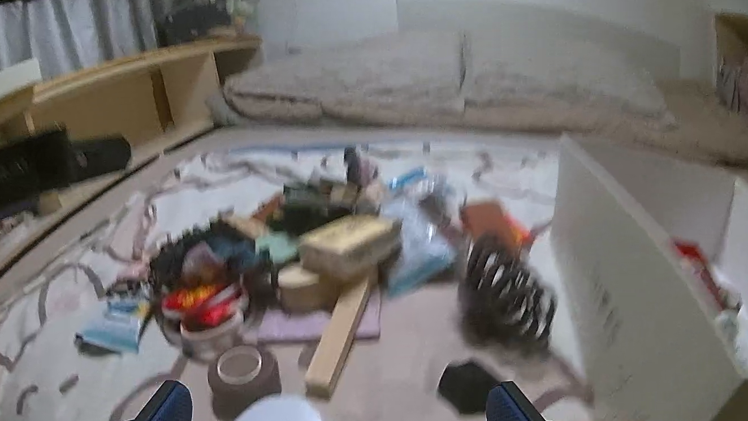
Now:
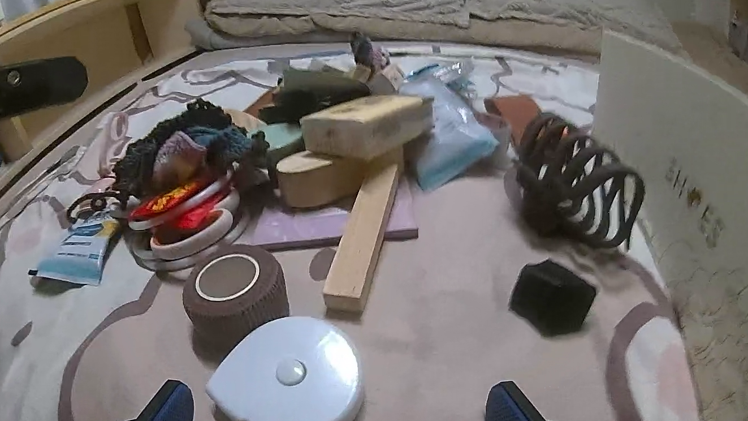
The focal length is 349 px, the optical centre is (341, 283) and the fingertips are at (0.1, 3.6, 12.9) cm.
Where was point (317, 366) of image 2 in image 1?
out of view
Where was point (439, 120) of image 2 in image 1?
[407, 239]
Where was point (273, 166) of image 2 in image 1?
[275, 274]
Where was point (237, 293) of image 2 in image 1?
[245, 376]
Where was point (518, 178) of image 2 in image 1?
[465, 289]
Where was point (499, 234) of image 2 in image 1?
[443, 336]
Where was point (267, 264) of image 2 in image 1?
[267, 359]
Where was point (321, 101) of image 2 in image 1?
[317, 216]
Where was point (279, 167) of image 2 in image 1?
[280, 278]
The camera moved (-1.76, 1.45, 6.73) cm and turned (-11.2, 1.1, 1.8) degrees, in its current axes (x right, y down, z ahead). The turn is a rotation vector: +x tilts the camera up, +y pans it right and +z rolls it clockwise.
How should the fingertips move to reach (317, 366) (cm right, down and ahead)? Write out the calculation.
Same point in image 1: out of view, so can't triangulate
Estimated depth ≈ 11.9 cm
Right of the camera = (x - centre x) · depth / focal length = (317 - 341) · 11.9 / 349 = -0.8 cm
Down from the camera = (y - centre y) · depth / focal length = (366 - 283) · 11.9 / 349 = 2.8 cm
From the fingertips = (right, down, depth) - fingertips = (-0.8, 2.8, 11.9) - (0.1, 3.6, 12.9) = (-0.9, -0.8, -1.0) cm
Between the fingers? yes
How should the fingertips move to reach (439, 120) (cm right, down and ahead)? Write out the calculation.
Same point in image 1: (407, 239)
Lens distortion: too large to triangulate
Estimated depth ≈ 21.4 cm
Right of the camera ≈ 6.7 cm
Down from the camera ≈ -11.1 cm
From the fingertips = (right, down, depth) - fingertips = (6.7, -11.1, 21.4) - (0.1, 3.6, 12.9) = (6.6, -14.7, 8.5) cm
Between the fingers? no
